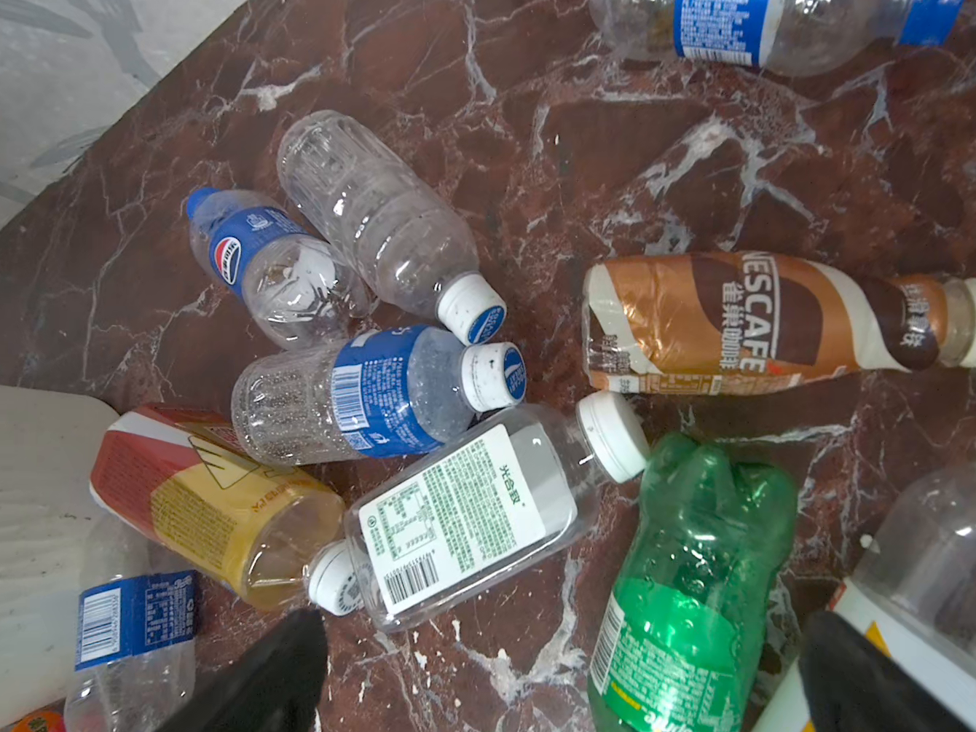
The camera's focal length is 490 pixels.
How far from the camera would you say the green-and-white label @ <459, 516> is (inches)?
9.4 in

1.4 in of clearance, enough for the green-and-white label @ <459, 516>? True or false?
false

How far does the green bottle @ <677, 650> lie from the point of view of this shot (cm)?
18.0 cm

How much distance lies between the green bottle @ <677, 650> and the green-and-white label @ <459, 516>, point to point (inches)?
4.4 in

